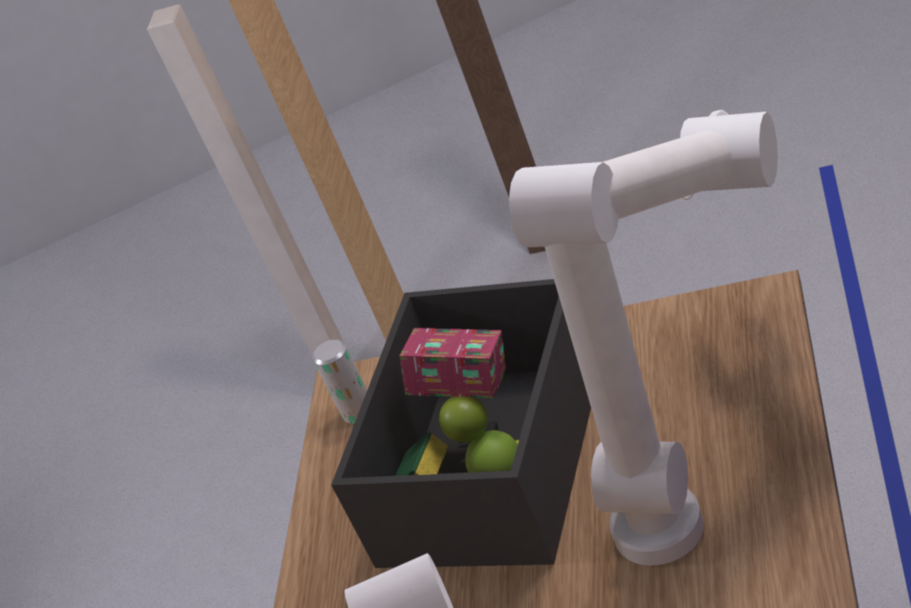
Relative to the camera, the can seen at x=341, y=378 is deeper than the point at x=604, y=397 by 0.5 metres.
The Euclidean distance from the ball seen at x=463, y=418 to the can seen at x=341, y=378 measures 0.3 metres.
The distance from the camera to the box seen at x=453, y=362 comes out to 2.1 metres.
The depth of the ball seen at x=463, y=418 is 2.1 metres.
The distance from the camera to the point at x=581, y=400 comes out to 2.2 metres.
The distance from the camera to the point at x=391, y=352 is 2.2 metres.
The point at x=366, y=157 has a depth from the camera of 4.7 metres.
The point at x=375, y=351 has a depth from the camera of 4.0 metres.
